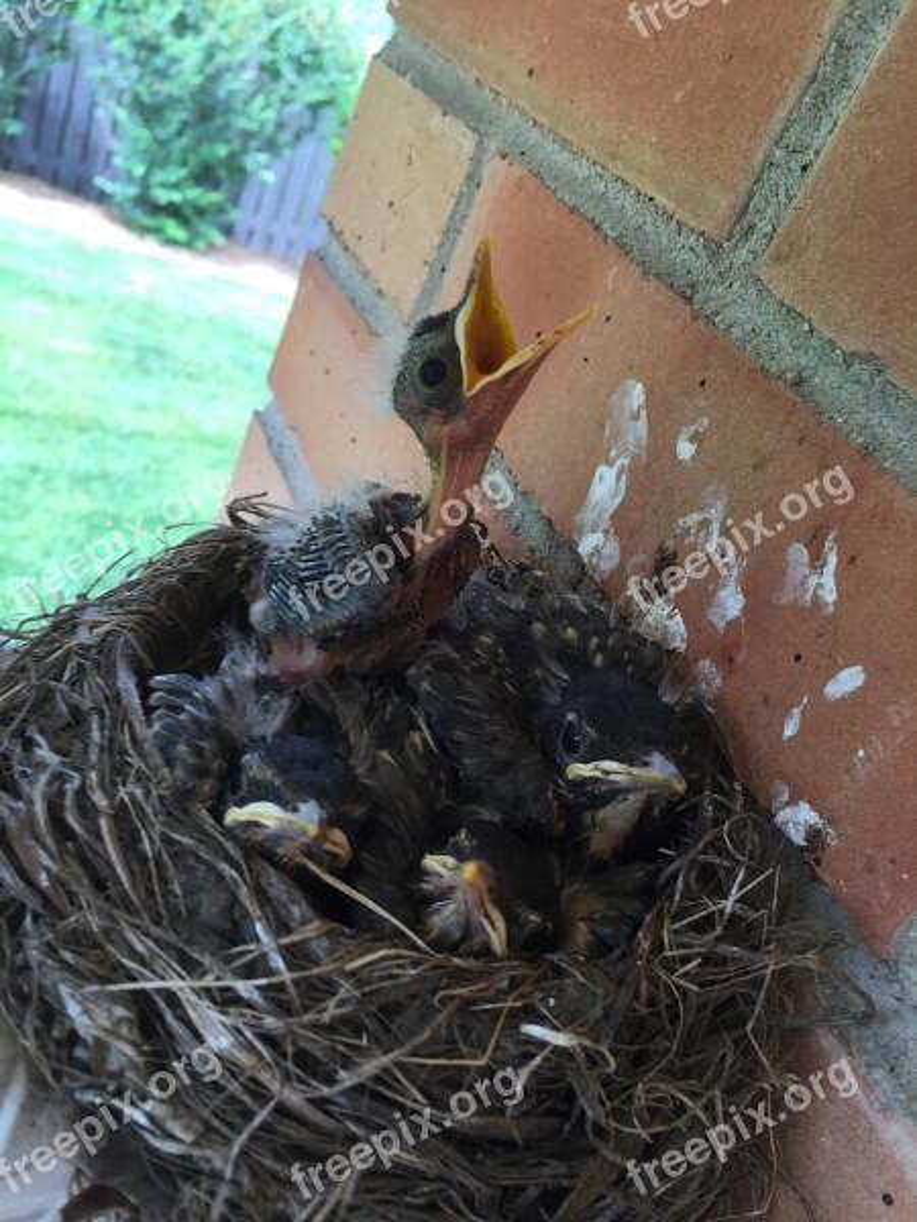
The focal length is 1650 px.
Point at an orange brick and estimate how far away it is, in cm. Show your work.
Location: (398, 182)
Endpoints: (402, 80), (402, 316)
Size in pixels = 316 − 80 = 236 px
Physical size ≈ 7.6 cm
Distance from the camera = focal length × physical size / size in pixels = 1650 × 7.6 / 236 = 53.1 cm
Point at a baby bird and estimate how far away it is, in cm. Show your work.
Location: (402, 534)
Endpoints: (300, 681), (488, 245)
Size in pixels = √((488 − 300)² + (681 − 245)²) = 475 px
Physical size ≈ 11.4 cm
Distance from the camera = focal length × physical size / size in pixels = 1650 × 11.4 / 475 = 39.6 cm
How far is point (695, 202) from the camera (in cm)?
40.2
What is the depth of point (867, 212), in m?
0.361
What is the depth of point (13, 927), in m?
0.341
